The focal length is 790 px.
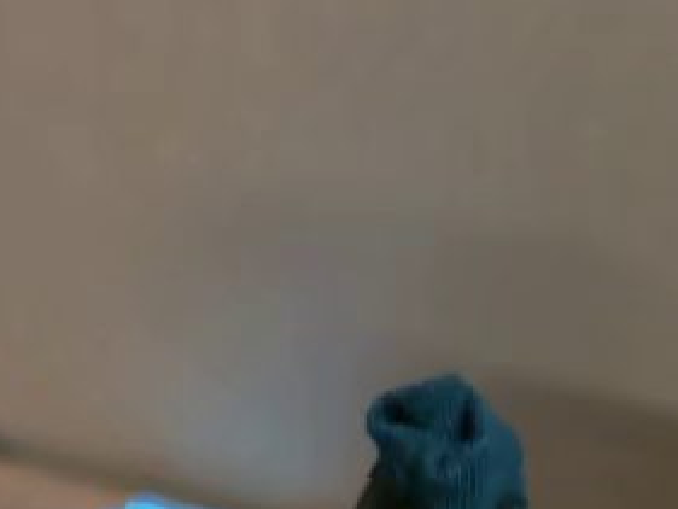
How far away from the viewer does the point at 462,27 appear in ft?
0.971

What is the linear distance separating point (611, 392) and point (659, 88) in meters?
0.198

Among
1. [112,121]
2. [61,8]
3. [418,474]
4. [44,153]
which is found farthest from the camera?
[44,153]

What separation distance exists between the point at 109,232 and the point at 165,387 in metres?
0.152

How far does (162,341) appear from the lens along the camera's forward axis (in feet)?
1.722

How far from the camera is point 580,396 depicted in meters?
0.434

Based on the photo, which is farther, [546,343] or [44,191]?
[44,191]

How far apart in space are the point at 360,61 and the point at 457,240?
0.103 meters

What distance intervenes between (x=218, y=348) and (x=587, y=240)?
0.257m

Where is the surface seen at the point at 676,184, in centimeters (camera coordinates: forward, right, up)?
(31.4, 14.2, 2.9)

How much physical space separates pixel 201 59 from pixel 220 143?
0.046 metres

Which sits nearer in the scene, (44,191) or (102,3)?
(102,3)

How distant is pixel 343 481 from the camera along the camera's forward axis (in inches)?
23.07

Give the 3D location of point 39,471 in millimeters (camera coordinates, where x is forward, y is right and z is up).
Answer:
(709, -251, -184)

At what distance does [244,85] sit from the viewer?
1.152 ft

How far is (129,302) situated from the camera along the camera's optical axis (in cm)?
50.4

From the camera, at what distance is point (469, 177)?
0.347 metres

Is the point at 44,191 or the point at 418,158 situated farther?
the point at 44,191

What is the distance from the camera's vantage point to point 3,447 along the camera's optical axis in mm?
719

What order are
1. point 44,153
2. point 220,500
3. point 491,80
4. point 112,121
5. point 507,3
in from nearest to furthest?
point 507,3 → point 491,80 → point 112,121 → point 44,153 → point 220,500

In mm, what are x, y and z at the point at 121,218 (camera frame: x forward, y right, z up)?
(445, -117, 20)

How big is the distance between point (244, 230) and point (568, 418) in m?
0.216

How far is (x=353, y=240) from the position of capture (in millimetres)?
399
